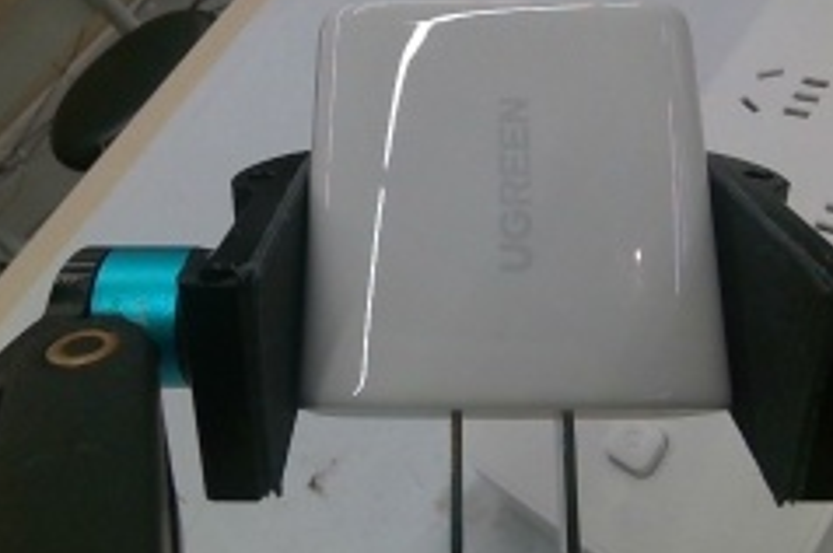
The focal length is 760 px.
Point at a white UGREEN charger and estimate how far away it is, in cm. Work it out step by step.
Location: (512, 278)
Opposite edges: (309, 210), (708, 210)
Apparent span = 708 - 309 = 399 px
True span: about 4.8 cm
Depth = focal length * true span / apparent span = 760 * 4.8 / 399 = 9.1 cm
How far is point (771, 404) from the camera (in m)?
0.08
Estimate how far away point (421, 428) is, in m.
0.25
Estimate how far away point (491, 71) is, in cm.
9.4
